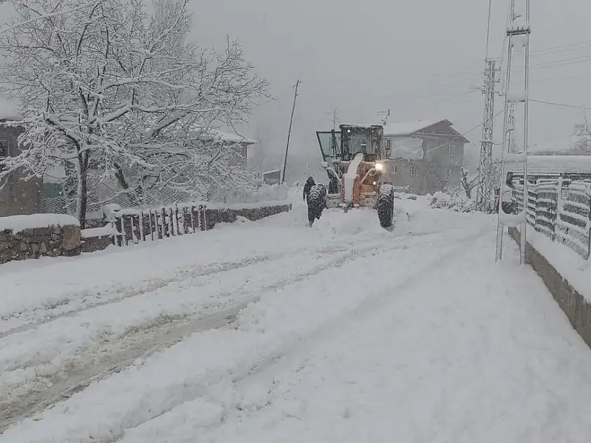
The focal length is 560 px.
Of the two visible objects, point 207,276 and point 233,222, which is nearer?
point 207,276

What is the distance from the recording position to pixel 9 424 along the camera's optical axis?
3810 millimetres

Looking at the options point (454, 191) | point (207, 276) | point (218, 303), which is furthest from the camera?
point (454, 191)

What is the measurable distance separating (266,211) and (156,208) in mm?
9198

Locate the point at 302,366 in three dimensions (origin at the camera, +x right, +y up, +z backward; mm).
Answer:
(63, -1241, -4776)

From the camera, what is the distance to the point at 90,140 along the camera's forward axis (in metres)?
14.4

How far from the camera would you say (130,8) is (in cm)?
1748

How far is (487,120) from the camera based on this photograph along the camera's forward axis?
32.3m

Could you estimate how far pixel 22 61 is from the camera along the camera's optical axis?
625 inches

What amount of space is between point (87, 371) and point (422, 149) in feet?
190

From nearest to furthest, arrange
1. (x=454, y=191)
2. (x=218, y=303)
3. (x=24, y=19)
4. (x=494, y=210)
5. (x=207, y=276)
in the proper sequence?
(x=218, y=303) < (x=207, y=276) < (x=24, y=19) < (x=494, y=210) < (x=454, y=191)

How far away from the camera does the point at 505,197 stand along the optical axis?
1348 centimetres

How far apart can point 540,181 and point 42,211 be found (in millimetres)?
16526

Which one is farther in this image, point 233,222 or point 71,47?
point 233,222

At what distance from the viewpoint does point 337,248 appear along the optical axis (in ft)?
40.3

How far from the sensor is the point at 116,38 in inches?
643

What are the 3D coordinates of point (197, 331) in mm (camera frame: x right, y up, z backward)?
(-1007, -1137, -5860)

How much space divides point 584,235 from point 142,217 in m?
9.95

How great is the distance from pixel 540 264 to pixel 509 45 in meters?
3.97

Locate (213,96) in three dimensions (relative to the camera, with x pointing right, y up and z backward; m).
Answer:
(-2.42, 3.72, -16.77)

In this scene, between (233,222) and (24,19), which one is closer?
(24,19)

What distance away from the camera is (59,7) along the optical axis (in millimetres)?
15434

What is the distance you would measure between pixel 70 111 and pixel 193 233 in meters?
4.40
